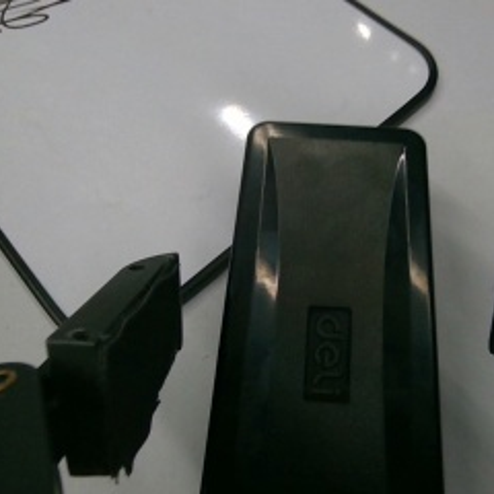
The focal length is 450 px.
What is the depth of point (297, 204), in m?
0.113
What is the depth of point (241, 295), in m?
0.104
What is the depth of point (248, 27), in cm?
17.9
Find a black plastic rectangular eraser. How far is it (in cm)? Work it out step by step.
Location: (324, 318)
Edges: (225, 308), (431, 308)
Apparent size = 431 - 225 = 206 px
Actual size ≈ 4.7 cm
Depth = focal length × actual size / apparent size = 450 × 4.7 / 206 = 10.3 cm
